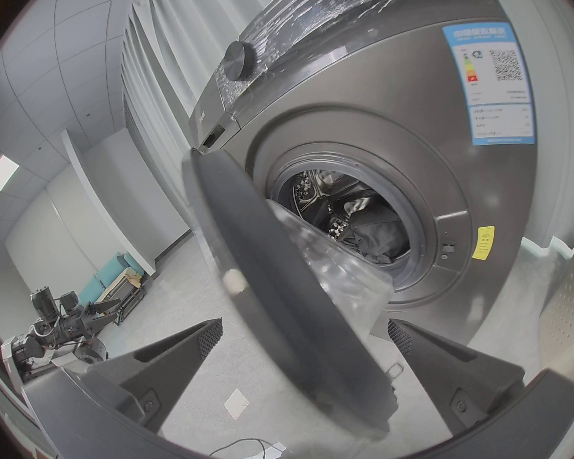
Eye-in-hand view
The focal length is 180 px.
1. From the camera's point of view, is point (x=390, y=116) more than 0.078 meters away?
yes
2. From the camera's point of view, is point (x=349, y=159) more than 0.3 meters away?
no
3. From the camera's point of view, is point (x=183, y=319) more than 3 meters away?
no
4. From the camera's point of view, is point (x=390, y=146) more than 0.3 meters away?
no
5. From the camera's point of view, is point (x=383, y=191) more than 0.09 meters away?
yes
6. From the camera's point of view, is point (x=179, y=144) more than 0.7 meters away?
yes
